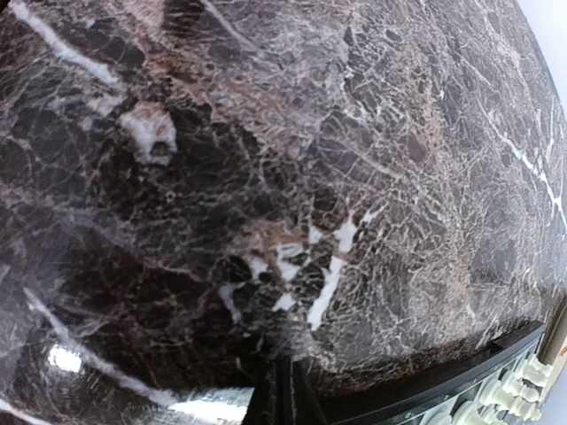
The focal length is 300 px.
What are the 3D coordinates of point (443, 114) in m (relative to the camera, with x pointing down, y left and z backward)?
(-0.043, -0.072, -0.113)

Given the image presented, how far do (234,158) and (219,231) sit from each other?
20mm

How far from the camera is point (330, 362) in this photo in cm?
10.6

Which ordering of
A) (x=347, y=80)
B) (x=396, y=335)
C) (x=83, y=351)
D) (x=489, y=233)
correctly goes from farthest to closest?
(x=489, y=233), (x=396, y=335), (x=347, y=80), (x=83, y=351)

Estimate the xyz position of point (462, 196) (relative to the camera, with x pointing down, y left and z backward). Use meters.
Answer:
(-0.008, -0.088, -0.125)

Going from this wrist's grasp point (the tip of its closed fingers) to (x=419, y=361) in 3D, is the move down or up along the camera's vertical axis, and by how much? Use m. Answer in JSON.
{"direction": "down", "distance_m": 0.022}

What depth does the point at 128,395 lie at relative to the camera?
0.077 meters

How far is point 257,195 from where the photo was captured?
8.5 centimetres

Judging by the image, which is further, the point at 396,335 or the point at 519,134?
the point at 519,134

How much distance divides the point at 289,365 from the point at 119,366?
0.054 metres

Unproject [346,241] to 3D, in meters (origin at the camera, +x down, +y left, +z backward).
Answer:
(0.009, -0.024, -0.100)

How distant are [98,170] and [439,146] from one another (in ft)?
0.408

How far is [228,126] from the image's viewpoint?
79 millimetres

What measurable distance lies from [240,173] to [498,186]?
147 mm

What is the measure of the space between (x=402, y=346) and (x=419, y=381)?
0.092ft

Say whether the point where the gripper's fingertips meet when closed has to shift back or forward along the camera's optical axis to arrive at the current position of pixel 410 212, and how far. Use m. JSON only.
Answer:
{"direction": "forward", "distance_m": 0.018}

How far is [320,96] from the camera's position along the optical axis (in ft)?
0.291

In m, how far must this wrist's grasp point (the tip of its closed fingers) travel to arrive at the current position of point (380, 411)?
0.052

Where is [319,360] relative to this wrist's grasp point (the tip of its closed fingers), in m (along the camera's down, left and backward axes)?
(0.001, -0.014, -0.011)

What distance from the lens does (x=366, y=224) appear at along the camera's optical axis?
10.2cm

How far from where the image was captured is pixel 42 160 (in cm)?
6.1

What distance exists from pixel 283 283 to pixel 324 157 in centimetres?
4.1

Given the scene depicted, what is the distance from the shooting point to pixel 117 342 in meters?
0.074

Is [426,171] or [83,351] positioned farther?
[426,171]

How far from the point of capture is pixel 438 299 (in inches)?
5.03

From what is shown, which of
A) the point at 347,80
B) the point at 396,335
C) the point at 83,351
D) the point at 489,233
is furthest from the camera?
the point at 489,233

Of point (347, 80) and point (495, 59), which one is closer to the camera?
point (347, 80)
